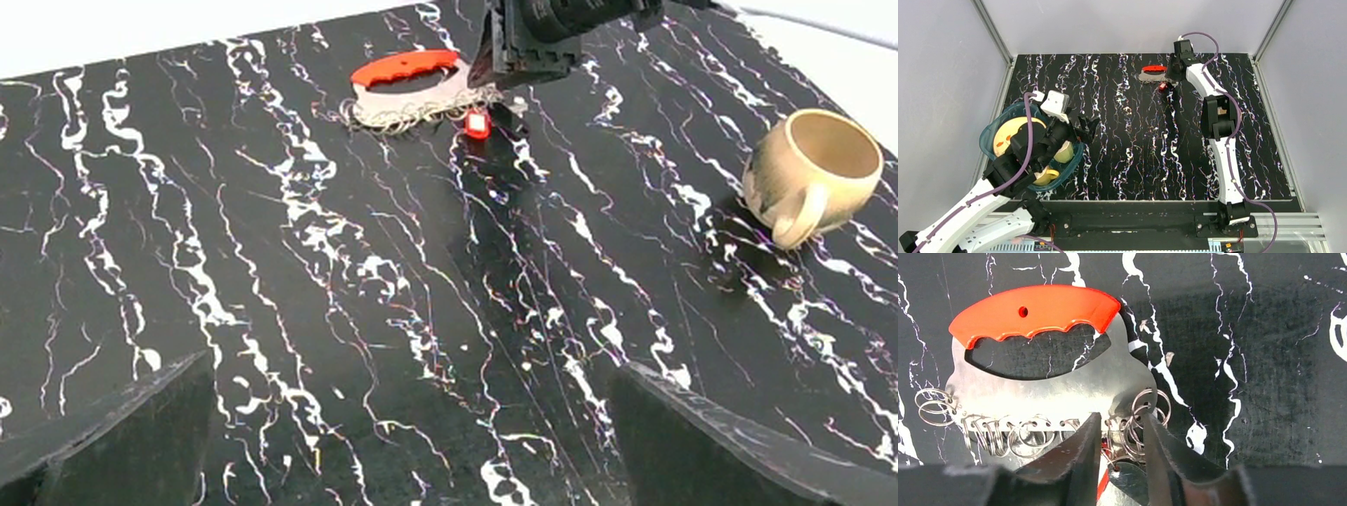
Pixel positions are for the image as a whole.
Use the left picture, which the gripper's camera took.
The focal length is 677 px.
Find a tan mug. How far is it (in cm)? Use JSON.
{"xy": [811, 175], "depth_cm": 55.0}
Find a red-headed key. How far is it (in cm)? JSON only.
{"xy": [478, 125], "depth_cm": 64.3}
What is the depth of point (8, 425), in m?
0.441
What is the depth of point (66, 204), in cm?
54.6
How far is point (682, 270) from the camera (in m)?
0.585
